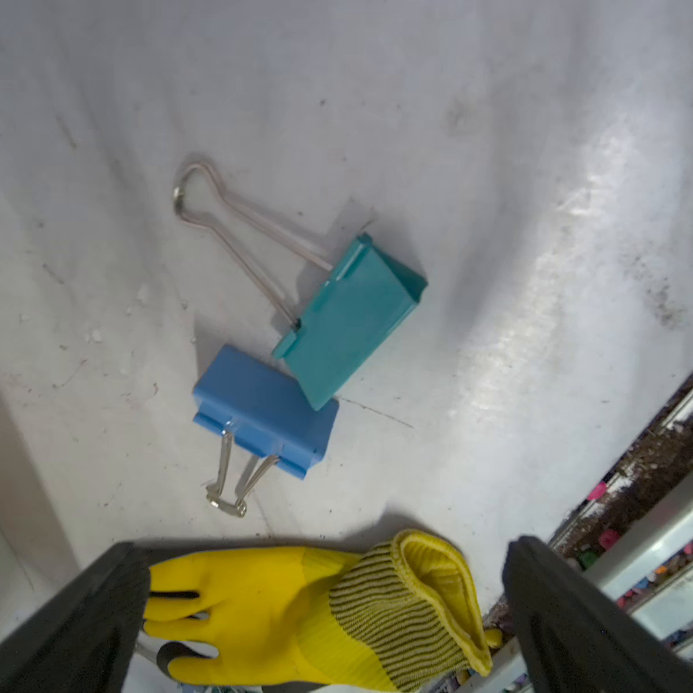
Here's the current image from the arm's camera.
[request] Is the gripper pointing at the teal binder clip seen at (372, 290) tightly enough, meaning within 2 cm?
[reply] nope
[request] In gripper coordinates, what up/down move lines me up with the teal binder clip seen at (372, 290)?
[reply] up by 4.9 cm
